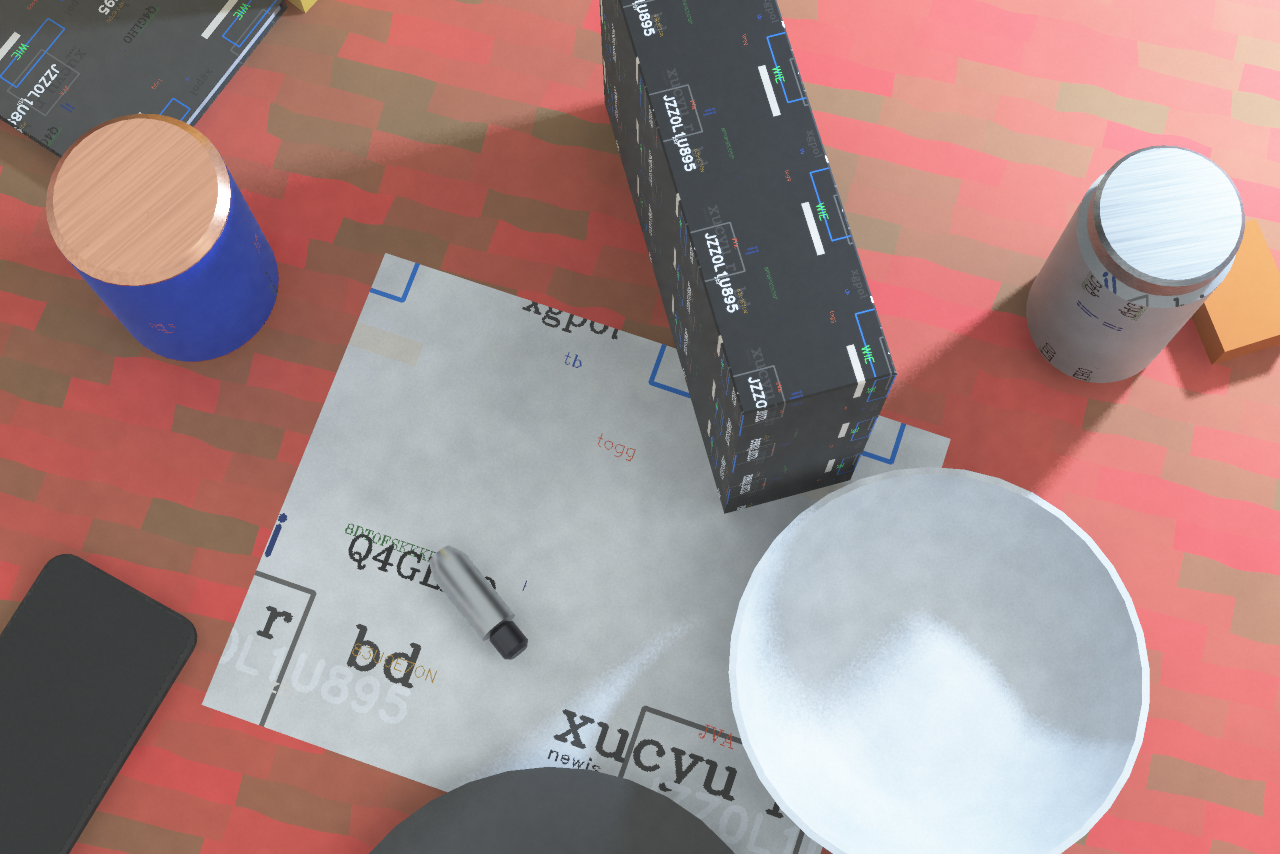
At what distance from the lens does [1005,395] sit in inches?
32.99

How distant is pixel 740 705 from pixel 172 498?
0.269 metres

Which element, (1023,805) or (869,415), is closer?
(869,415)

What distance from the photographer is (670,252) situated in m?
0.762

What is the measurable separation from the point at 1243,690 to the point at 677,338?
28.7 cm

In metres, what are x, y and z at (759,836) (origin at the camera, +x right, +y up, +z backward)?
(0.050, -0.172, -0.787)

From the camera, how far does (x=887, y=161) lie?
2.848ft

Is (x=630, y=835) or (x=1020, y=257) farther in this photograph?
(x=1020, y=257)

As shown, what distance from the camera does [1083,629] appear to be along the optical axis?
0.789 m

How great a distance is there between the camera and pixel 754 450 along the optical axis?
72.4 cm

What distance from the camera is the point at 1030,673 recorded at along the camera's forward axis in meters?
0.800

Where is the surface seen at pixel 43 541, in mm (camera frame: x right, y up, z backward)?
(-262, -50, -822)

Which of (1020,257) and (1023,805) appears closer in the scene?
(1023,805)

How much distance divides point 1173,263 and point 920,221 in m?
0.164

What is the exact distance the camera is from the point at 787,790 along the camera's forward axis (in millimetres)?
760

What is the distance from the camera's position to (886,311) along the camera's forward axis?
0.849 m

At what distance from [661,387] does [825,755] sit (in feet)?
0.584
